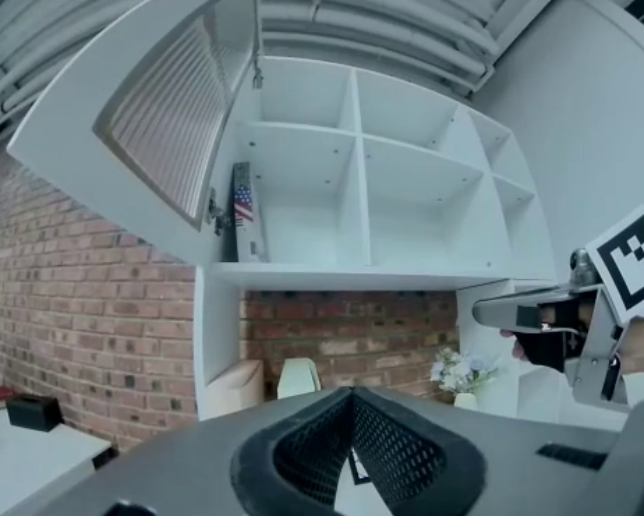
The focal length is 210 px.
Q1. Taking depth into account, what's the distance between the spot at pixel (227, 331) and the spot at pixel (179, 207)?
A1. Around 289 mm

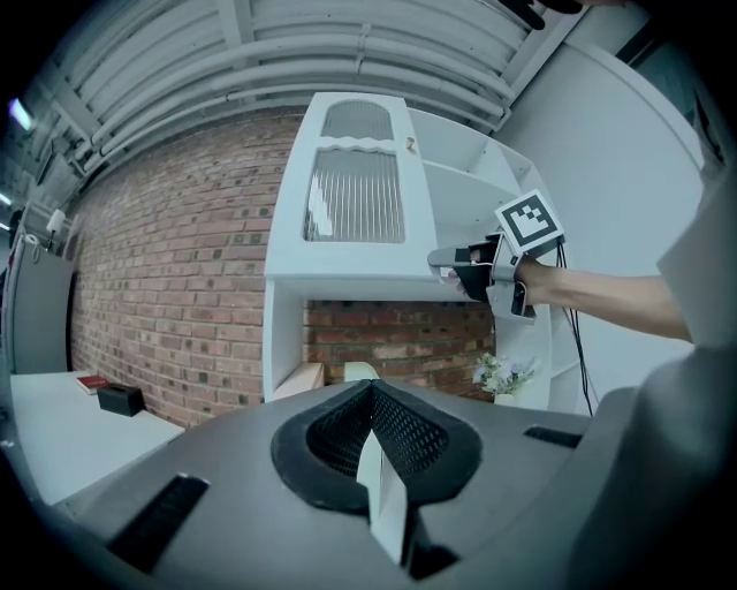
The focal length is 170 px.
Q2. Taking depth into account, what's the distance between the spot at pixel (324, 281) and the door at (355, 196)?
A2. Around 178 mm

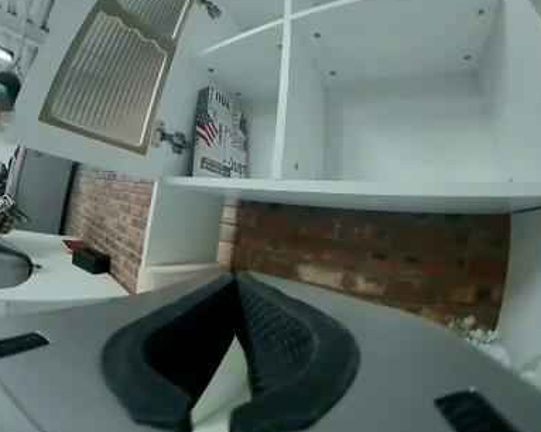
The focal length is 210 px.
Q3. Taking depth into account, what's the distance between the spot at pixel (312, 259) and the door at (122, 50)?
A3. Around 658 mm

